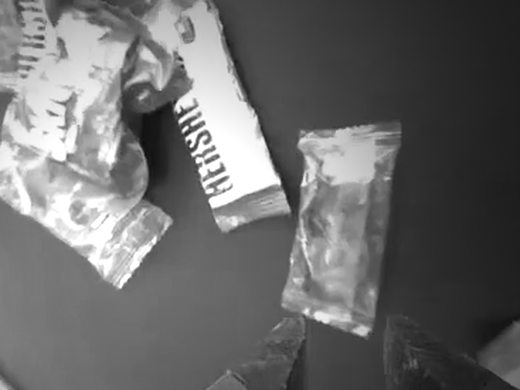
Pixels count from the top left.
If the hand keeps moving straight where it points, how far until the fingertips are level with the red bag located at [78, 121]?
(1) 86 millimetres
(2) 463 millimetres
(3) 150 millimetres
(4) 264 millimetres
(1) 86 millimetres
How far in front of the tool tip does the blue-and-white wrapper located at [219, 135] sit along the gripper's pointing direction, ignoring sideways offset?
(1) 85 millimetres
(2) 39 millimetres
(1) 85 millimetres
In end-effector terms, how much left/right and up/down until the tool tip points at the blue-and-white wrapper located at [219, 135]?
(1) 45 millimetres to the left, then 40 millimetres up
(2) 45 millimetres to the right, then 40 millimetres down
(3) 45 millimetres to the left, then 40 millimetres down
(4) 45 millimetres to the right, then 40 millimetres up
(1) 45 millimetres to the left, then 40 millimetres up
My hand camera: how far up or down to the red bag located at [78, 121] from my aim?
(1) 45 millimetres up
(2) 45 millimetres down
(1) 45 millimetres up
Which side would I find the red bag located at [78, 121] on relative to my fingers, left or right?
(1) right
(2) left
(2) left
